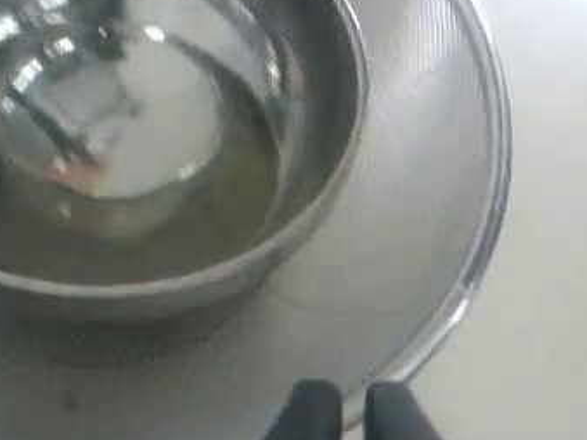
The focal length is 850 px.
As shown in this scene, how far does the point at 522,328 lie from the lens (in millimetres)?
281

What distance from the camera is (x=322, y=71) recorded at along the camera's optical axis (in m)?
0.25

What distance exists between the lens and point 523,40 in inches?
13.49

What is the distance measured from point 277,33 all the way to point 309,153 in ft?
0.12

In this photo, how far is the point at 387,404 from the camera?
10.8cm

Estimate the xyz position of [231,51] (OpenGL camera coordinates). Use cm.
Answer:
(-1.8, 5.1, -26.3)

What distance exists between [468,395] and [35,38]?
0.17 meters

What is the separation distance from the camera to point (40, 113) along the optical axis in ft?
0.81

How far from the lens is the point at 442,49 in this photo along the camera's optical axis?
24.6cm

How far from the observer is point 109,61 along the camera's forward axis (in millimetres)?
259

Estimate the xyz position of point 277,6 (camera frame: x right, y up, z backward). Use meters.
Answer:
(-0.004, 0.063, -0.255)

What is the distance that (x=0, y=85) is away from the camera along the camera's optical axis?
0.803 ft

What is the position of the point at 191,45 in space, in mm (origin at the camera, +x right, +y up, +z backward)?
(-30, 52, -264)

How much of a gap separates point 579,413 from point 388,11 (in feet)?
0.47

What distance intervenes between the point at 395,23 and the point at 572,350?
0.407 ft

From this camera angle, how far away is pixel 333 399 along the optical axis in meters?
0.11

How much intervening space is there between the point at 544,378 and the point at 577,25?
15.8cm
